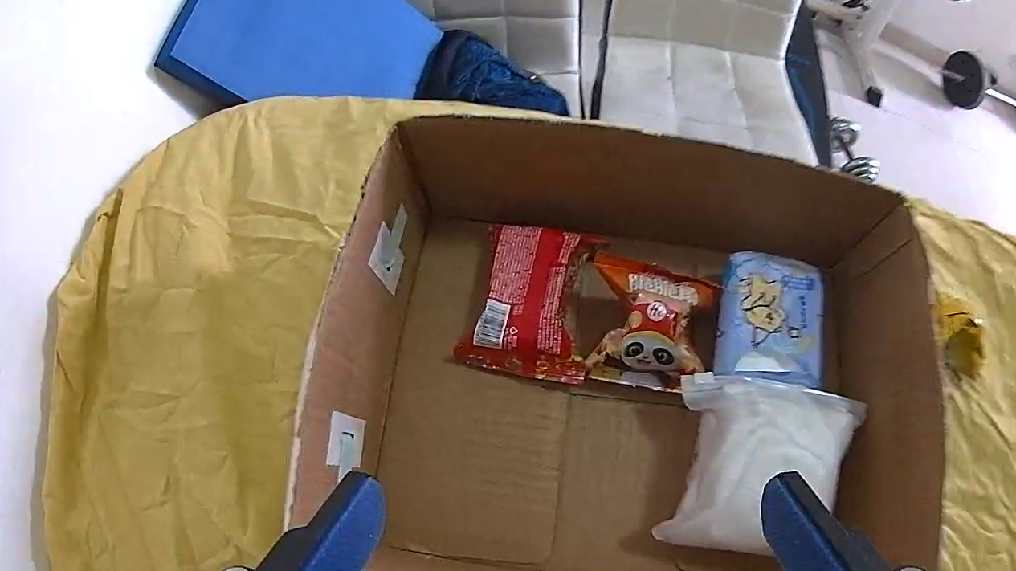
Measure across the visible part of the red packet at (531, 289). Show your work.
Actual size ≈ 9.6 cm
Edge pixels: (518, 376), (541, 227)
Apparent size = √((541 - 518)² + (376 - 227)²) = 151 px
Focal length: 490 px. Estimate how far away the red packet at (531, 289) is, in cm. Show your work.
Distance from the camera = focal length · actual size / apparent size = 490 · 9.6 / 151 = 31.2 cm
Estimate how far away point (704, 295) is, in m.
0.304
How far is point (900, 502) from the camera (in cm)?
22.8
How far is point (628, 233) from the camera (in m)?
0.343
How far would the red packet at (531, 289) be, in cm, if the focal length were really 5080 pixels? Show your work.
Distance from the camera = focal length · actual size / apparent size = 5080 · 9.6 / 151 = 323.0 cm
